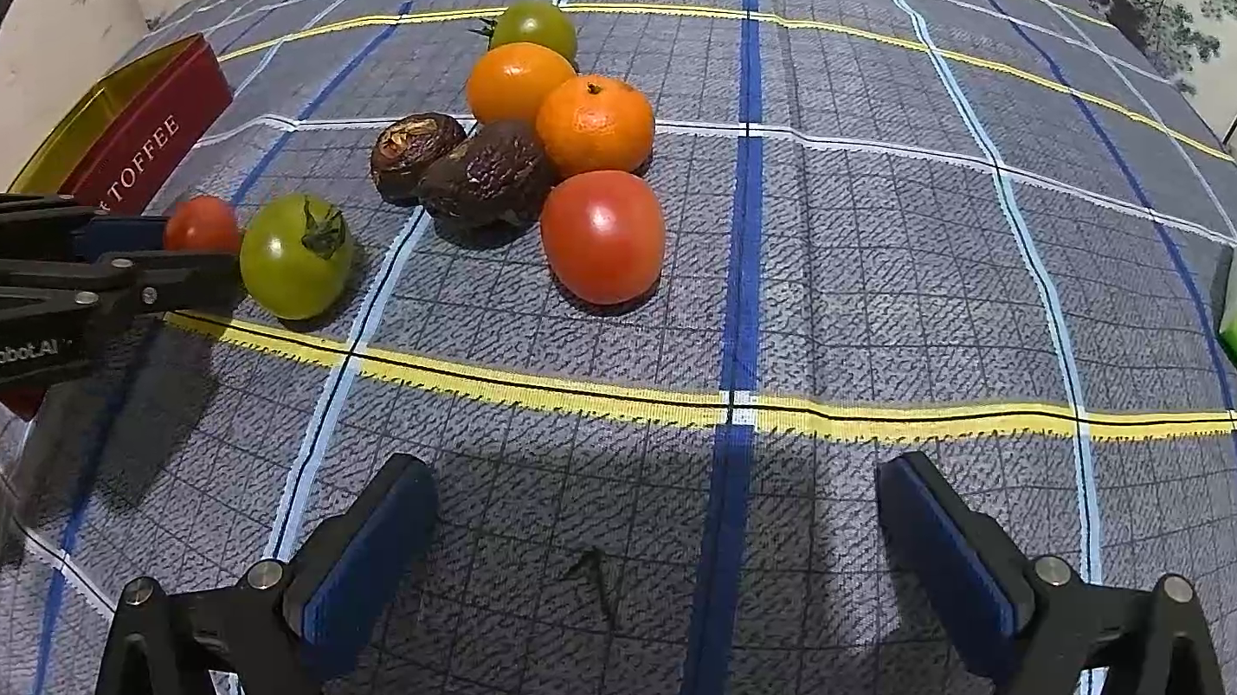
Prompt: If you tore the picture into two strips with a vertical tear separating the smaller green tomato at x=297, y=246 from the red tomato at x=600, y=222, which strip would the red tomato at x=600, y=222 be on, the right or left strip?
Response: right

Prompt: If you number the objects in this photo along a horizontal line so that the red tomato at x=600, y=222 gets a smaller number than the smaller green tomato at x=297, y=246, do you start counting from the right or left?
Response: right

